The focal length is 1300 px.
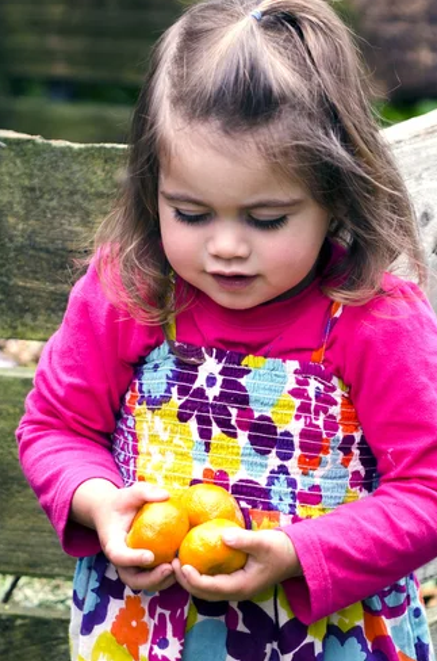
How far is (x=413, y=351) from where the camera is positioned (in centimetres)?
196

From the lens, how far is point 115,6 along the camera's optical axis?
20.8 feet

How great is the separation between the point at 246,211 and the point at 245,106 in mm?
151

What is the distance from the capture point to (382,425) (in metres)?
1.97

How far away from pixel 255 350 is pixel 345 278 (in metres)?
0.18

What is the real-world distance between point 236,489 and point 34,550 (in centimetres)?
83

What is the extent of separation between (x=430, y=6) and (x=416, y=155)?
3505 millimetres

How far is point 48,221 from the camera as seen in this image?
8.34 ft

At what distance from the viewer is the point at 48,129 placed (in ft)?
21.3

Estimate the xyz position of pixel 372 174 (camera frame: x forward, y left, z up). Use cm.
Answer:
(204, -24, 24)

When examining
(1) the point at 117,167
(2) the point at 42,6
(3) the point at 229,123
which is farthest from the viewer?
(2) the point at 42,6

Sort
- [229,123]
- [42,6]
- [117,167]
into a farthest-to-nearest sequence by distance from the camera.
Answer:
[42,6] → [117,167] → [229,123]

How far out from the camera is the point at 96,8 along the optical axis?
636 centimetres

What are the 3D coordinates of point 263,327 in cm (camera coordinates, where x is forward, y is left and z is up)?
(202, -7, 1)

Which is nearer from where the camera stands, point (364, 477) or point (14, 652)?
point (364, 477)

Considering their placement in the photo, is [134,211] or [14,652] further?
[14,652]

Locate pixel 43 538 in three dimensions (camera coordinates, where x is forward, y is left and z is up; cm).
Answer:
(272, 36, -43)

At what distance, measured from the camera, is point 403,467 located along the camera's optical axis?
6.38 feet

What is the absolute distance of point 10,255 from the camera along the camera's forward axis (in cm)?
258

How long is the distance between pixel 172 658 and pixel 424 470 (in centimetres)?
50

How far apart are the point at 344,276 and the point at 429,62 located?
3.97m

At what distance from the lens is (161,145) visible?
1954mm

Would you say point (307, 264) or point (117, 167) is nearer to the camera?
point (307, 264)
